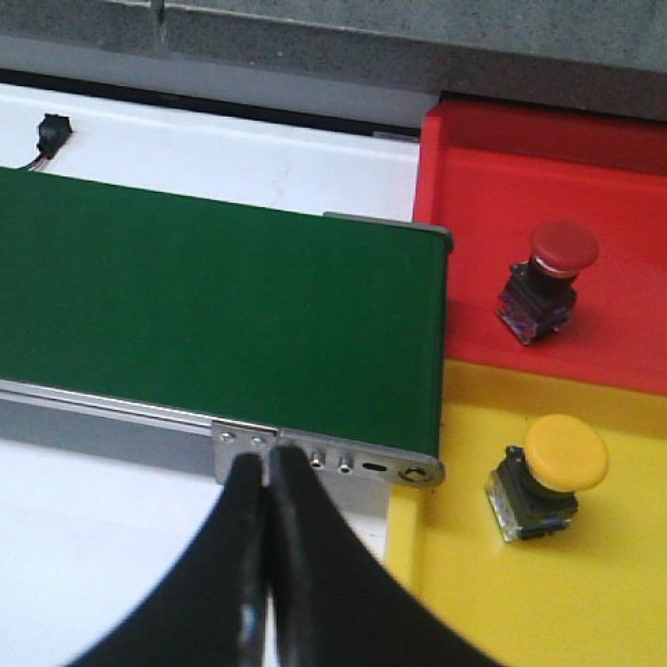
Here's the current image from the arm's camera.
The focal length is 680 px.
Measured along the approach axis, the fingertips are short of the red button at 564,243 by 28.6 centimeters.
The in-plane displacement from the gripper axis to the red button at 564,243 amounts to 16.6 centimeters to the right and 2.8 centimeters down.
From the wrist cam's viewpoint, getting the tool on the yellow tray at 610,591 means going down.
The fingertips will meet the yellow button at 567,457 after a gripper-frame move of 13.4 centimeters to the right, 10.0 centimeters down and 17.6 centimeters forward.
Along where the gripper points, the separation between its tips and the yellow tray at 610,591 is 18.4 centimeters.
